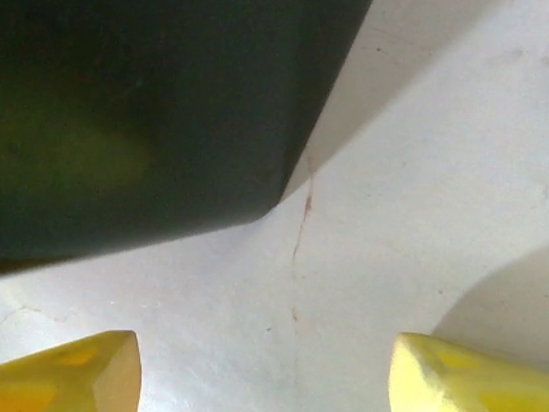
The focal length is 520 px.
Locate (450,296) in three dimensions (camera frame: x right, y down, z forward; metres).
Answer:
(0.030, 0.015, 0.091)

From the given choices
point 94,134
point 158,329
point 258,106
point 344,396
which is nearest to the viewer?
point 94,134

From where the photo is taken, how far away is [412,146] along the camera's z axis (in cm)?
9.1

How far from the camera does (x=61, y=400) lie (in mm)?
68

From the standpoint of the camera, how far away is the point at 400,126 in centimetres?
9.2

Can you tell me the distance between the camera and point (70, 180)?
2.36 inches

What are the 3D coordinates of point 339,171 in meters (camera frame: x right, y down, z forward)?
(0.012, -0.007, 0.099)

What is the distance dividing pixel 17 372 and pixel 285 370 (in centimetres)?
5.4

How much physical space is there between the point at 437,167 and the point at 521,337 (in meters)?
0.030

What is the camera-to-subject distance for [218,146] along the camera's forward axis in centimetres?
8.0

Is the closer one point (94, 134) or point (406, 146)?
point (94, 134)

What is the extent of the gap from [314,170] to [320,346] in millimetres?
35

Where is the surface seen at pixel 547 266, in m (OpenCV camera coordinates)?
(0.043, 0.009, 0.083)

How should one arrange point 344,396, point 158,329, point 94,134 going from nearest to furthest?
point 94,134 < point 344,396 < point 158,329

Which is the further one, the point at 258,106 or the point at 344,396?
the point at 344,396

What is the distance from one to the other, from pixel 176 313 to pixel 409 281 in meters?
0.057

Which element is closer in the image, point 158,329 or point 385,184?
point 385,184

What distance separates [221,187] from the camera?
87 millimetres

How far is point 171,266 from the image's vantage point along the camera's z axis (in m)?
0.124

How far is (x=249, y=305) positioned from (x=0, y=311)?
3.81 inches

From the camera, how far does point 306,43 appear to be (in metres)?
0.083

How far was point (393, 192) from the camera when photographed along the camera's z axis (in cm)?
9.4

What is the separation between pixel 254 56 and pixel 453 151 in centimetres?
3.8
